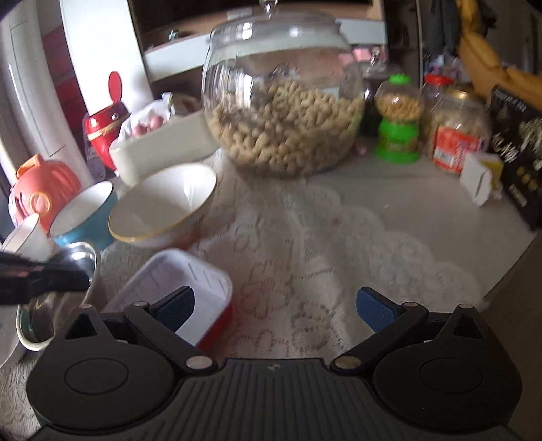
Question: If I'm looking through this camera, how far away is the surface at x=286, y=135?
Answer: Looks like 32.4 centimeters.

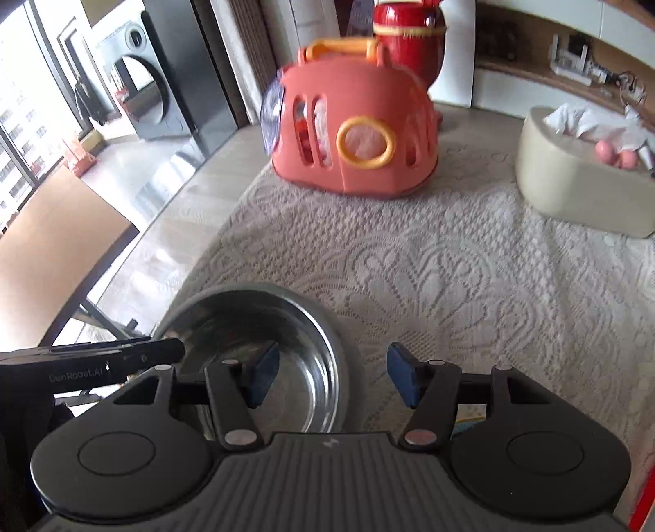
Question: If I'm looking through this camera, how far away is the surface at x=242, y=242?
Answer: Looks like 35.2 centimeters.

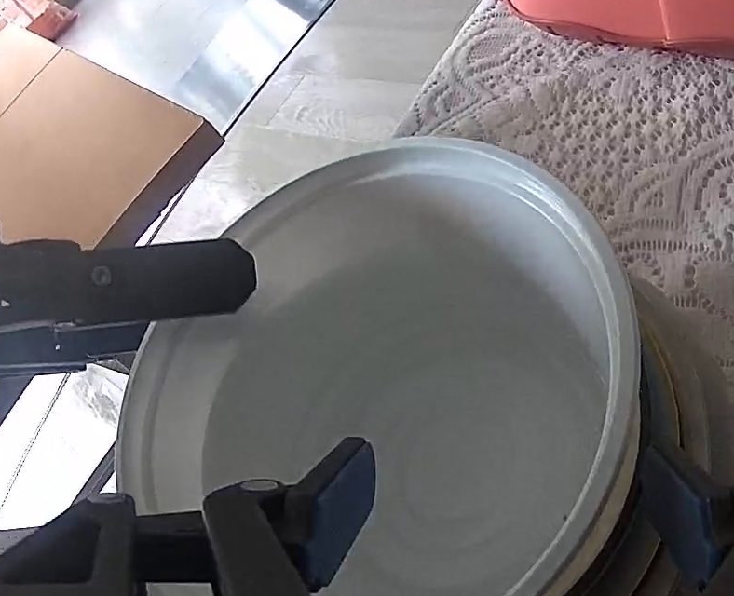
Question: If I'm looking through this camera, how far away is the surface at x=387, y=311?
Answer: Looks like 18.3 centimeters.

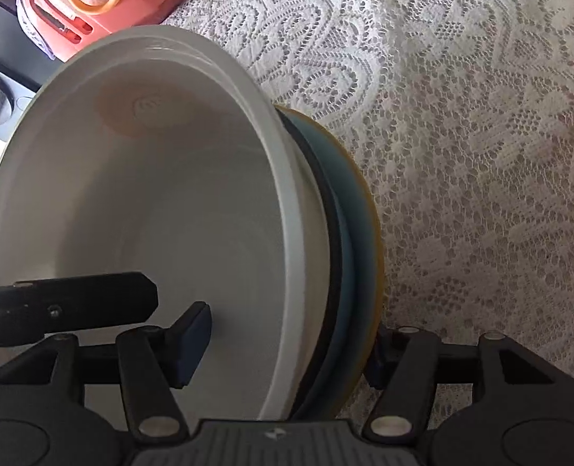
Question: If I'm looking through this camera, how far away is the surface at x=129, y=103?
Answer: Looks like 12.0 centimeters.

